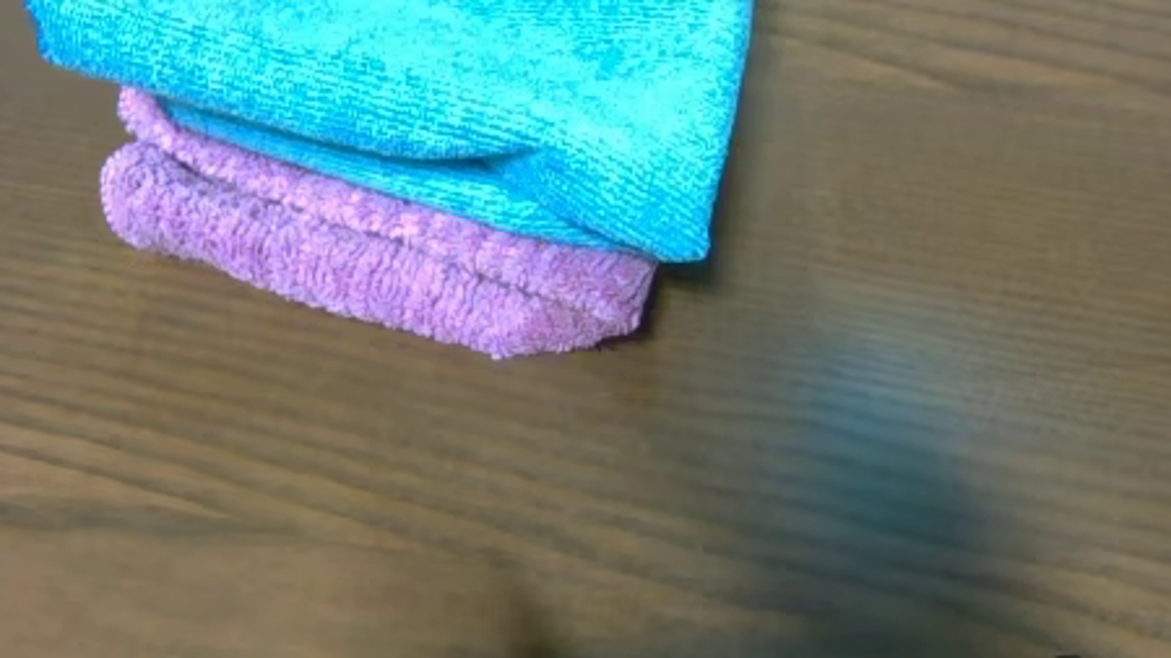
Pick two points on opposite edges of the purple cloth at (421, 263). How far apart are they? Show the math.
True size ≈ 14.1 cm
Opposite edges: (111, 160), (627, 331)
Apparent size = √((627 - 111)² + (331 - 160)²) = 544 px
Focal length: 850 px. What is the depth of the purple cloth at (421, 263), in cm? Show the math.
Depth = focal length × true size / apparent size = 850 × 14.1 / 544 = 22.0 cm
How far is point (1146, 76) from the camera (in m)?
0.272
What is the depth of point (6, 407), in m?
0.215
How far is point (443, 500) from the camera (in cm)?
20.1
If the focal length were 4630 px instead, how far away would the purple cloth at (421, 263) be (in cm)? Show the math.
Depth = focal length × true size / apparent size = 4630 × 14.1 / 544 = 120.0 cm
